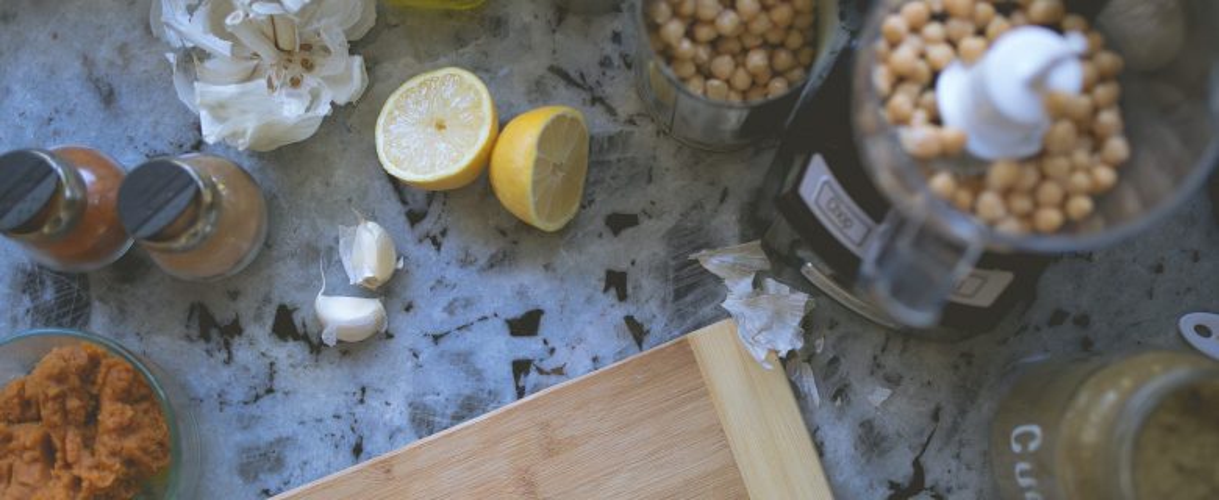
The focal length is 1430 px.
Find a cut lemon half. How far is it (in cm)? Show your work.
Position in the image: (541, 166)
Edge pixels: (533, 225), (550, 107)
Size in pixels = sqrt((550 - 533)^2 + (225 - 107)^2) = 119 px
Actual size: about 5.7 cm
Distance from the camera = focal length * actual size / size in pixels = 1430 * 5.7 / 119 = 68.5 cm
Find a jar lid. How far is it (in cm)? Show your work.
Position in the image: (155, 196)
Edge pixels: (124, 227), (186, 166)
Size in pixels = sqrt((186 - 124)^2 + (227 - 166)^2) = 87 px
Actual size: about 3.9 cm
Distance from the camera = focal length * actual size / size in pixels = 1430 * 3.9 / 87 = 64.1 cm
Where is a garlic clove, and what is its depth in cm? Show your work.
Position in the image: (368, 253)
Edge pixels: (355, 225), (380, 285)
Size in pixels = sqrt((380 - 355)^2 + (285 - 225)^2) = 65 px
Actual size: about 3.1 cm
Distance from the camera = focal length * actual size / size in pixels = 1430 * 3.1 / 65 = 68.2 cm
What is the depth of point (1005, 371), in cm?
69.6
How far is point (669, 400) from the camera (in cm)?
67.0
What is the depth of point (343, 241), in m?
0.705
